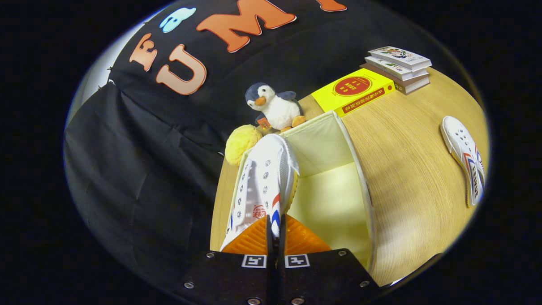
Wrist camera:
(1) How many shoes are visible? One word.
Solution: Two
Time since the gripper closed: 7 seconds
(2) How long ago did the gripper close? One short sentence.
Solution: The gripper closed 7 seconds ago.
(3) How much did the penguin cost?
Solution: Can't tell from the photo.
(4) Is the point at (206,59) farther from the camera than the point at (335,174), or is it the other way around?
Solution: point at (206,59)
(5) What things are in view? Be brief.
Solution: Shoes, open box, plush penguin, yellow fluffy toy, yellow box or book, stacked books, letters.
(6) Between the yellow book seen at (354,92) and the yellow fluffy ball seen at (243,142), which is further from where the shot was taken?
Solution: yellow fluffy ball
